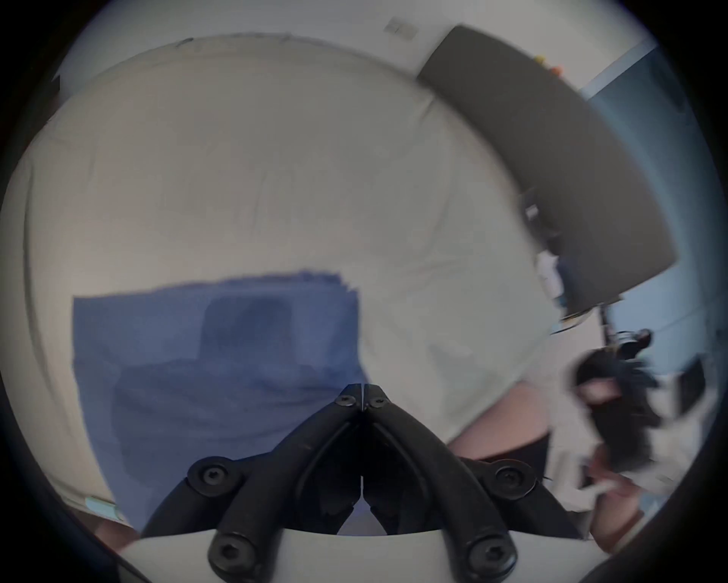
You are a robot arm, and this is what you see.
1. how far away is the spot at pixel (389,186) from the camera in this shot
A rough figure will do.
10in
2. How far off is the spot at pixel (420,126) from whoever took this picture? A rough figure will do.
16in
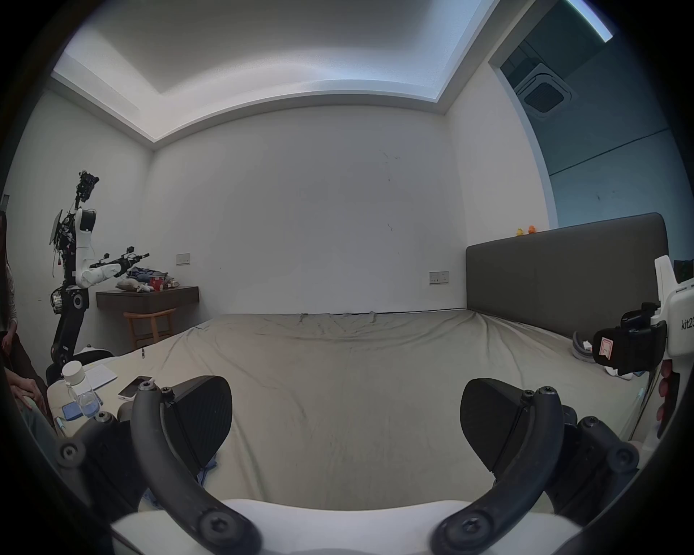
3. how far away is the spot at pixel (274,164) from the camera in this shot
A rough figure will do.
57in
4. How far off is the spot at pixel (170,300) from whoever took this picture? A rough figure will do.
44in
